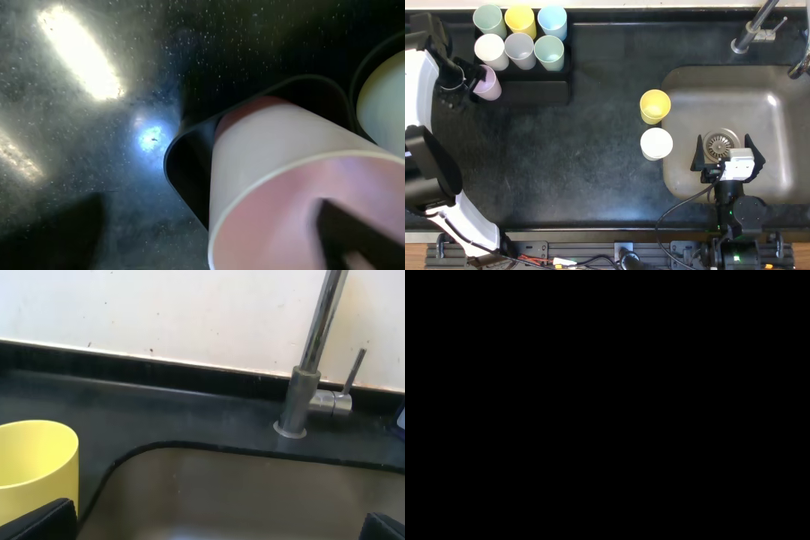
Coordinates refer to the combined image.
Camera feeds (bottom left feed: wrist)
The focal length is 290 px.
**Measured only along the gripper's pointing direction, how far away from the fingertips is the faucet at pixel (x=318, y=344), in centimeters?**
28.3 cm.

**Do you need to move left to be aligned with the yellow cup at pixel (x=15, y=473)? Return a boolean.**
True

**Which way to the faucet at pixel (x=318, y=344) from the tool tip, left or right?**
Right.

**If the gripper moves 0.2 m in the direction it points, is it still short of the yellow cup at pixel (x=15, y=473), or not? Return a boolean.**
False

